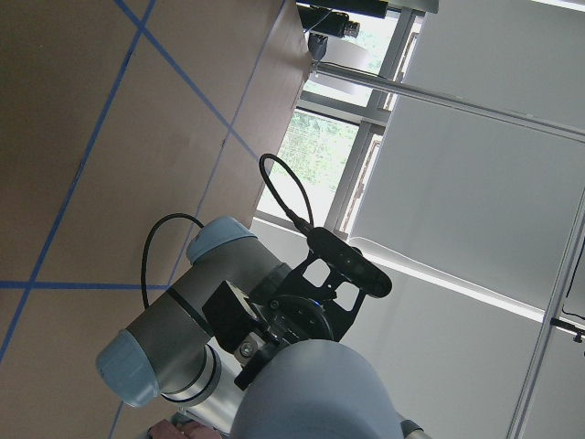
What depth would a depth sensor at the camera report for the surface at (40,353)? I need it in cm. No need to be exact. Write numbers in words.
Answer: sixty-five centimetres
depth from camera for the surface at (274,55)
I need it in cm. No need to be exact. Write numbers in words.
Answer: one hundred ten centimetres
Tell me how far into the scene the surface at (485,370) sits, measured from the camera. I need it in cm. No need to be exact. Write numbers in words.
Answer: two hundred six centimetres
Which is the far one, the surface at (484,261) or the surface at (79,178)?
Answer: the surface at (484,261)
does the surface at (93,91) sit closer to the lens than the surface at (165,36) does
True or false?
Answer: true
